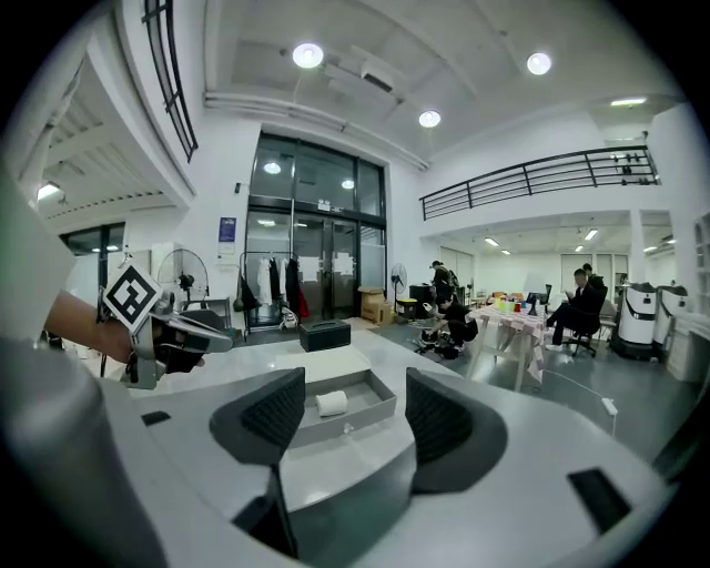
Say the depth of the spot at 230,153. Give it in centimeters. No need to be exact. About 224 centimeters.
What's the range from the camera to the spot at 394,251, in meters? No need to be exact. About 4.27 meters.
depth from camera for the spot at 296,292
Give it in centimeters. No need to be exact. About 290 centimeters.
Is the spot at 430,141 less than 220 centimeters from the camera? No.
